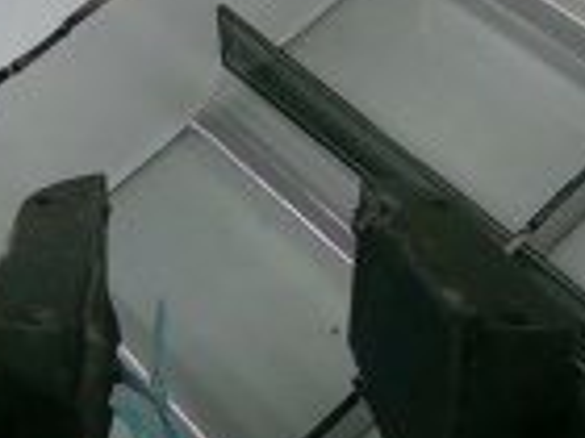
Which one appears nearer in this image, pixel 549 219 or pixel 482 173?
pixel 549 219

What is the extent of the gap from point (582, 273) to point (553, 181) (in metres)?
0.02

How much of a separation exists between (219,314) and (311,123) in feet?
0.12

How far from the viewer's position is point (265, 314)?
0.15 meters

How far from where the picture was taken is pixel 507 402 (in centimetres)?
7.3

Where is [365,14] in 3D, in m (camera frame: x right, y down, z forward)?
(0.013, -0.039, 0.177)

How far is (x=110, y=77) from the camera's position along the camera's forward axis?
138mm

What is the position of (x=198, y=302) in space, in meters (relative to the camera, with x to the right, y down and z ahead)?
(-0.016, 0.014, 0.152)

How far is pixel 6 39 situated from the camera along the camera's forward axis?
0.18m

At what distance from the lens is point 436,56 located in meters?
0.17

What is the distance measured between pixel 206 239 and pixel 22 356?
90 millimetres

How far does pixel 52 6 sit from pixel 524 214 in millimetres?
101

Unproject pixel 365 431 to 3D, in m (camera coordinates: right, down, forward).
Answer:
(0.011, 0.032, 0.142)

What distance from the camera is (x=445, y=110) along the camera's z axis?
167mm

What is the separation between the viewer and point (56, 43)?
0.402 feet

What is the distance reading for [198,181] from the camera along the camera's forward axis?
162 mm

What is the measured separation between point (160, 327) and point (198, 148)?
3.4cm

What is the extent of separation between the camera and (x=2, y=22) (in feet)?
0.59

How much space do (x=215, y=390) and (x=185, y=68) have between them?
0.177ft
